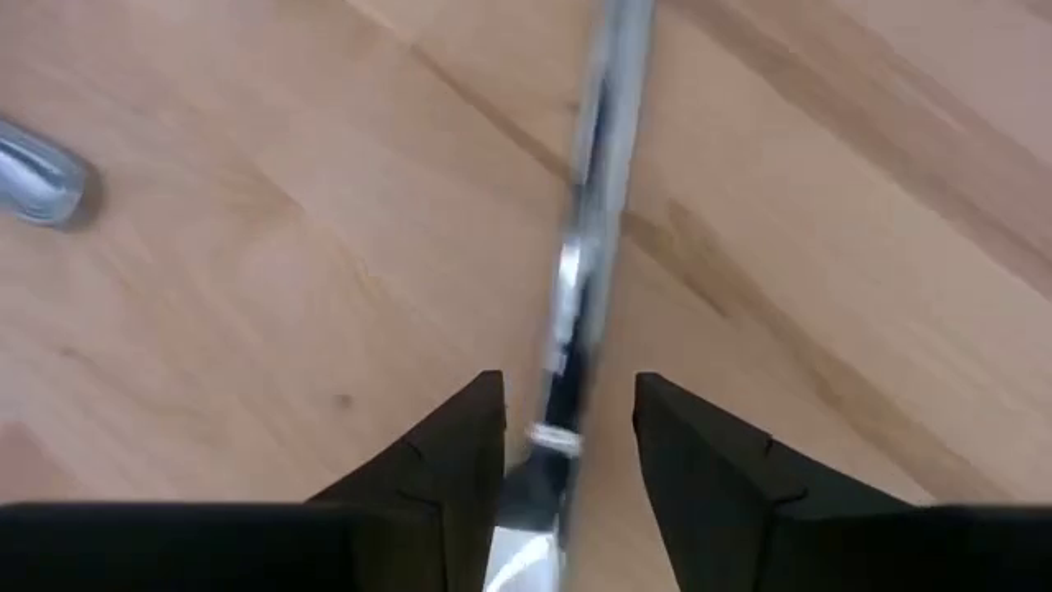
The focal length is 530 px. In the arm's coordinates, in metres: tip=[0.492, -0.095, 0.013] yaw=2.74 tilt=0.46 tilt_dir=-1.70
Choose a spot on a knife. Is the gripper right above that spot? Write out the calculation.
Knife: at (590, 247)
Where the gripper would land: (582, 389)
Gap right in the image ≈ 0.003 m
Gap up in the image ≈ 0.033 m
Image right, in the arm's axes = (cos(yaw), sin(yaw)) = (cos(2.74), sin(2.74)) = (-0.920, 0.391)
Image up, in the arm's axes = (-sin(yaw), cos(yaw)) = (-0.391, -0.920)
Move = gap right * image right + gap up * image up = 0.003 * (-0.920, 0.391) + 0.033 * (-0.391, -0.920) = (-0.016, -0.029) m
New position = tip + move = (0.492, -0.095) + (-0.016, -0.029) = (0.476, -0.124) m
Distance to move = sqrt((-0.016)^2 + (-0.029)^2) = 0.033 m
Lined up (within 0.02 m)? 0.033 >= 0.02, so no
